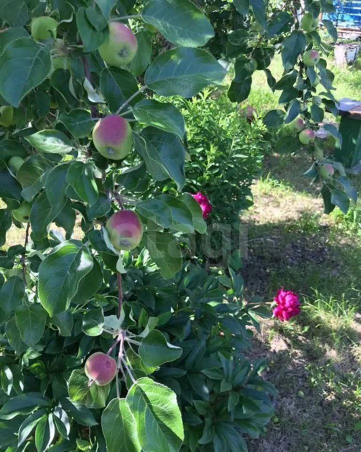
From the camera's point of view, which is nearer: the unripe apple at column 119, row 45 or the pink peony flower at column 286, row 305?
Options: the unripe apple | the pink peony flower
the unripe apple
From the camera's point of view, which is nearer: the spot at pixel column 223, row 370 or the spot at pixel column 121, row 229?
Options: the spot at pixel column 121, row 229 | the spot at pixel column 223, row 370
the spot at pixel column 121, row 229
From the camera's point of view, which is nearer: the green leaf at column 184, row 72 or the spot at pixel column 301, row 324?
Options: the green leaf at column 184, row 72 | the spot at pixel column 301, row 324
the green leaf at column 184, row 72
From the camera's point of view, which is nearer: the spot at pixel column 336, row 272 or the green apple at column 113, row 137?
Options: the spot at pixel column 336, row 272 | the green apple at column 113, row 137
the green apple at column 113, row 137
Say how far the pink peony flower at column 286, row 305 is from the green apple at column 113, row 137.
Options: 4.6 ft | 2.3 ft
4.6 ft
